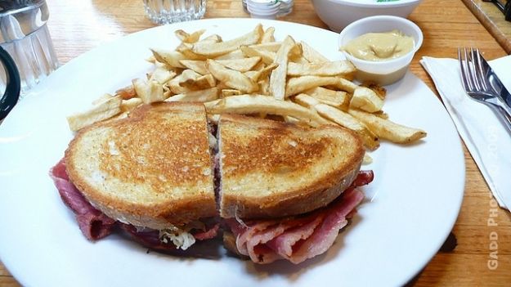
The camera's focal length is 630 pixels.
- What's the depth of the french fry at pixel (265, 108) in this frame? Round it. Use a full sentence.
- Measured from the camera, the french fry at pixel (265, 108) is 36 centimeters away.
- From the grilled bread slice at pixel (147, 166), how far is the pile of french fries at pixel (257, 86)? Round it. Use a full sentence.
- The grilled bread slice at pixel (147, 166) and the pile of french fries at pixel (257, 86) are 9 centimeters apart.
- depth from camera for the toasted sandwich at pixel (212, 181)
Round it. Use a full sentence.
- The toasted sandwich at pixel (212, 181) is at a depth of 32 centimeters.
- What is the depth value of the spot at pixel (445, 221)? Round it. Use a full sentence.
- The depth of the spot at pixel (445, 221) is 30 centimeters.
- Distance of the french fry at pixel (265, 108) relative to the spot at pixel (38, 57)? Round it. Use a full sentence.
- The Euclidean distance from the spot at pixel (38, 57) to the french fry at pixel (265, 108) measures 17 centimeters.
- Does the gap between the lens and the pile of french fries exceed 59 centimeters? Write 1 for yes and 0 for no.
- 0
